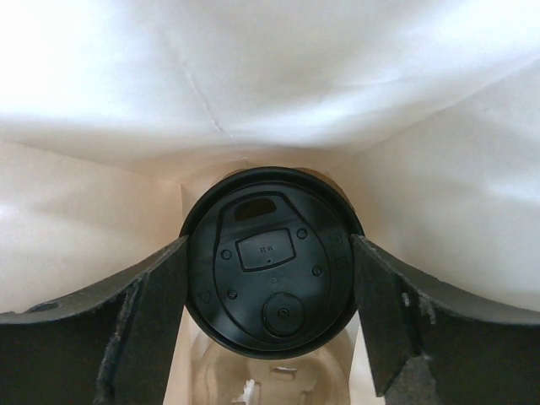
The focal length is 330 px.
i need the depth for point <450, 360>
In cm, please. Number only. 6.6
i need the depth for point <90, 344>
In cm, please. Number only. 6.6
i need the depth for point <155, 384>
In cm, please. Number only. 10.2
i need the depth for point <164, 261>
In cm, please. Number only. 11.1
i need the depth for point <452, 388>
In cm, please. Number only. 6.8
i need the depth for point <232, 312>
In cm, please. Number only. 15.0
